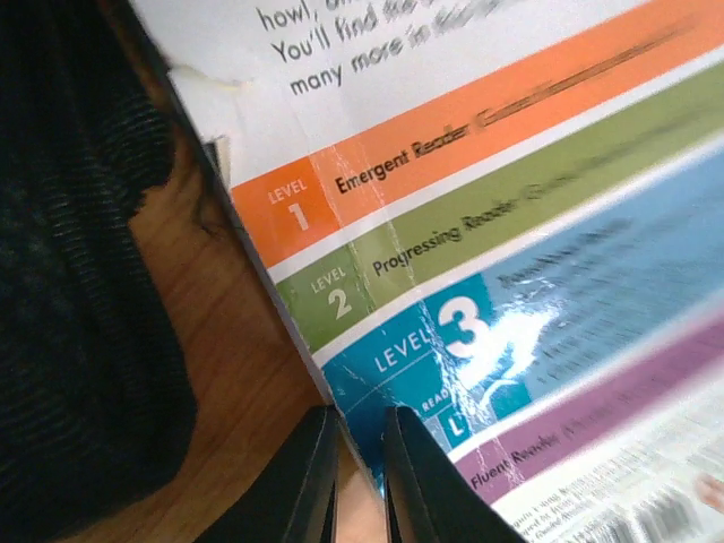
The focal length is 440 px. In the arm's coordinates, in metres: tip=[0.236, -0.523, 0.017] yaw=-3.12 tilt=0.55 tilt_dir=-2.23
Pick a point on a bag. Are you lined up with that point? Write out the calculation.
Bag: pixel (98, 404)
Where the gripper would land: (361, 433)
Error right in the picture ≈ -0.050 m
Error up in the picture ≈ 0.011 m
Picture right, in the arm's axes = (cos(yaw), sin(yaw)) = (cos(-3.12), sin(-3.12)) = (-1.000, -0.022)
Picture up, in the arm's axes = (-sin(yaw), cos(yaw)) = (0.022, -1.000)
Move = error right × picture right + error up × picture up = -0.050 × (-1.000, -0.022) + 0.011 × (0.022, -1.000) = (0.050, -0.010) m
Target = tip + move = (0.236, -0.523) + (0.050, -0.010) = (0.286, -0.533) m
Length of the move = √(0.050² + (-0.010)²) = 0.051 m
Lined up (within 0.02 m)? 0.051 ≥ 0.02, so no
